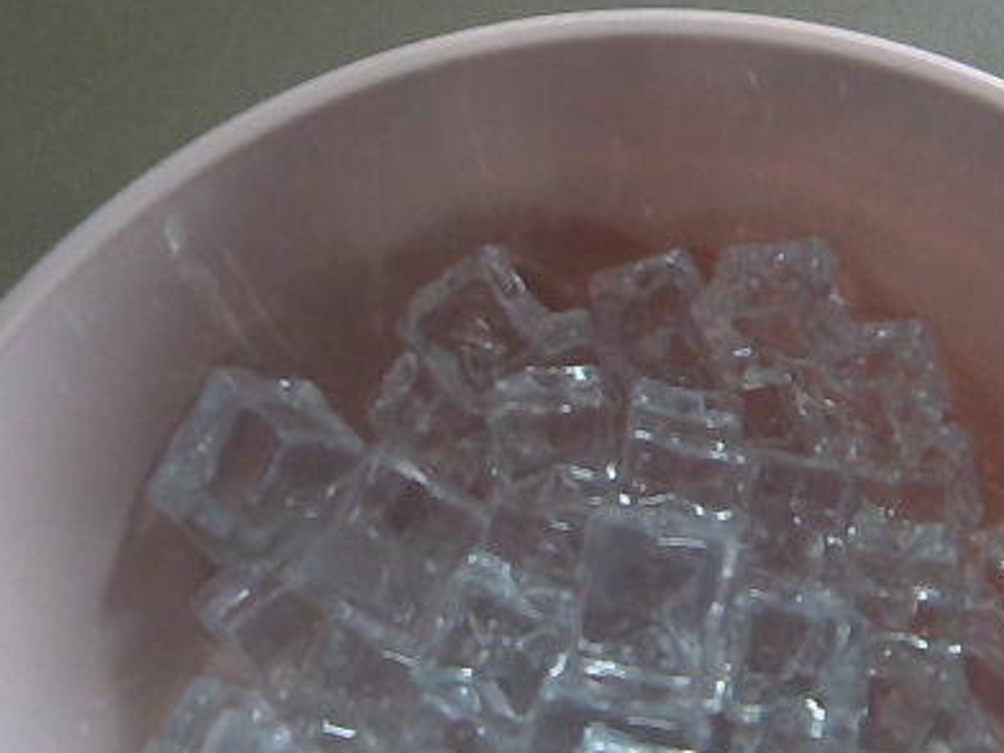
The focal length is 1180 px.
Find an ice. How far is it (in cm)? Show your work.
Location: (257, 457)
Endpoints: (205, 547), (305, 383)
Size in pixels = √((305 - 205)² + (547 - 383)²) = 192 px
Physical size ≈ 3.1 cm
Depth = focal length · physical size / size in pixels = 1180 · 3.1 / 192 = 19.1 cm
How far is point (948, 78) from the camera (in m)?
0.141
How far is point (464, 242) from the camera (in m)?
0.193
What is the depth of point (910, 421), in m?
0.197
